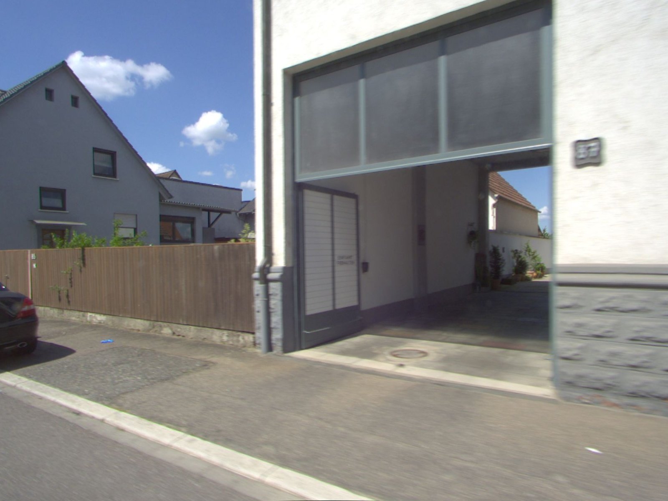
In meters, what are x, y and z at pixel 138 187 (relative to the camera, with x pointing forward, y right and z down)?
(21.00, -10.07, -3.13)

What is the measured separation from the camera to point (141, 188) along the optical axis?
69.4 ft

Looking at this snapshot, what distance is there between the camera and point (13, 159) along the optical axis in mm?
16683

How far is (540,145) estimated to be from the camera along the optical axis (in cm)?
437

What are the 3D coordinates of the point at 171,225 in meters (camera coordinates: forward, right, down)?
(27.31, -10.86, -1.63)

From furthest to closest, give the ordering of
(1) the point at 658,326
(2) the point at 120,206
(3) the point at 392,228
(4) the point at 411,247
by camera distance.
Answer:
(2) the point at 120,206
(4) the point at 411,247
(3) the point at 392,228
(1) the point at 658,326

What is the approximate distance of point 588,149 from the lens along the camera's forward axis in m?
3.93

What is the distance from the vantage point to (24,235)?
16945mm

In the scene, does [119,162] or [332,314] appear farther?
[119,162]

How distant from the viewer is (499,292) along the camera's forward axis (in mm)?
13897

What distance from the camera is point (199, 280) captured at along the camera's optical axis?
7029 mm

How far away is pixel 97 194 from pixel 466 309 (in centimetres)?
1763

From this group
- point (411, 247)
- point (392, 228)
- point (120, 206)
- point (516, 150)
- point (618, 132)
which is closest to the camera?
point (618, 132)

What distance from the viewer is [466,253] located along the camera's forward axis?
42.5 ft

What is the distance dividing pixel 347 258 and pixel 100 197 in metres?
16.9

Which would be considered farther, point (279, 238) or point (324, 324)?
point (324, 324)

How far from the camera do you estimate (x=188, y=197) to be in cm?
3394

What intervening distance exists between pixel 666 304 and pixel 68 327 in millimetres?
9506

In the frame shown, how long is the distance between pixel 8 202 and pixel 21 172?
1.33 meters

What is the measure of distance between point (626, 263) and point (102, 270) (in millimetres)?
9003

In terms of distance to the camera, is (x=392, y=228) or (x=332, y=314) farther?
(x=392, y=228)

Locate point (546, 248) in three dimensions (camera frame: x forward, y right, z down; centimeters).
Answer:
(2442, 1258, -12)

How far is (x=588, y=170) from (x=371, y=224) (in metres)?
4.76
